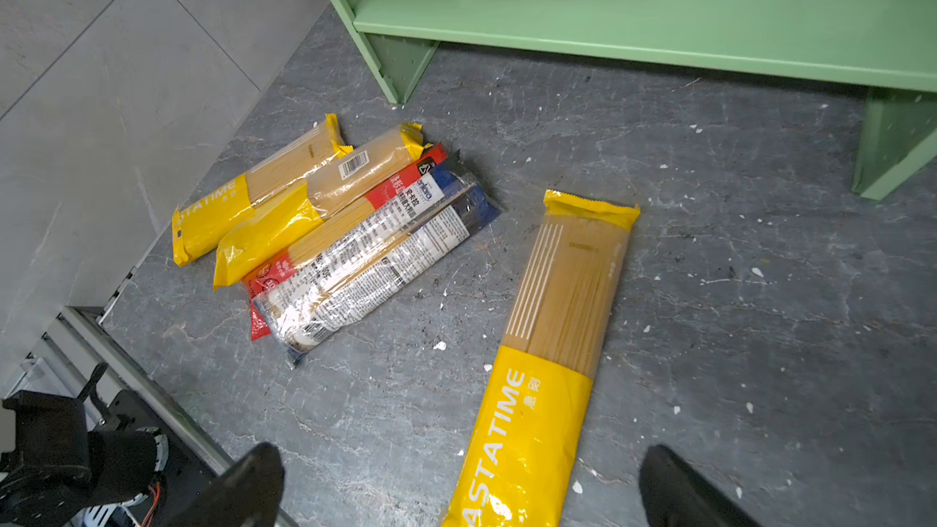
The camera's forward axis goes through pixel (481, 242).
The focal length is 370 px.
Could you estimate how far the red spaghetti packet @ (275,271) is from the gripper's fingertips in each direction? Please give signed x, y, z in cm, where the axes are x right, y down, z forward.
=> (-21.0, -2.7, 32.2)
